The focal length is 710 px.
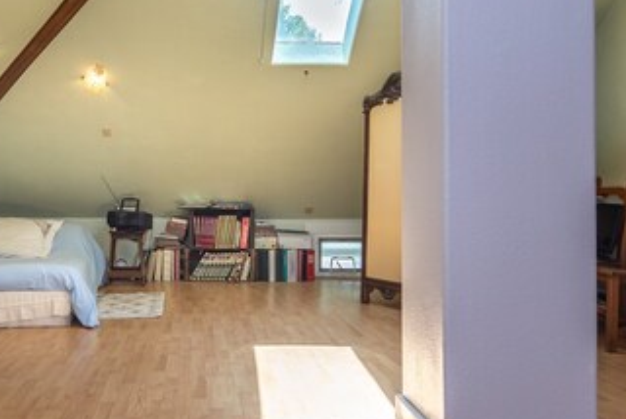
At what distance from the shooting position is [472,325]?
232cm

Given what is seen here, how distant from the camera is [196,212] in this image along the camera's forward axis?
7.03 meters

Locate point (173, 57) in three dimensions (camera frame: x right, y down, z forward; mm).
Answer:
(-1147, -1239, 5690)

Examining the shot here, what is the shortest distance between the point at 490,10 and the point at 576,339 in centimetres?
107

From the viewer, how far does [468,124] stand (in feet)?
7.61

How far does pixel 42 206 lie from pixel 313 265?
2.85 metres

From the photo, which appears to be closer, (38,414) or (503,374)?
(503,374)

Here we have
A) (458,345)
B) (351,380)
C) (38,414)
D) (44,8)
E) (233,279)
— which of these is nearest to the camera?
(458,345)

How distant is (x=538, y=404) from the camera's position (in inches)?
92.9

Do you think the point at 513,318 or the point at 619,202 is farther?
the point at 619,202

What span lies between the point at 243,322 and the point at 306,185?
7.94 feet

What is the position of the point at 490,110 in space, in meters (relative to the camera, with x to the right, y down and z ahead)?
(0.55, -0.31, 2.33)

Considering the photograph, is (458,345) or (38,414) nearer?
(458,345)

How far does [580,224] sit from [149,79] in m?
4.27

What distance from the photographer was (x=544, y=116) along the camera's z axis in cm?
236

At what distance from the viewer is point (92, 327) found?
4638 millimetres

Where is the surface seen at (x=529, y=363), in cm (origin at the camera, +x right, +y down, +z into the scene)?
(67, 48, 235)

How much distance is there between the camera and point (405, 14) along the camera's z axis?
8.97 feet

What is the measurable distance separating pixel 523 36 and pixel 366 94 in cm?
399

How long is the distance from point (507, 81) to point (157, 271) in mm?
5181

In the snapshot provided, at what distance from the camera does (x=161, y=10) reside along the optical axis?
5294mm

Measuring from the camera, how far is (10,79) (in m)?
5.51

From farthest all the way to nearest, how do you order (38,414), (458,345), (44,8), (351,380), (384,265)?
(384,265) > (44,8) > (351,380) > (38,414) > (458,345)
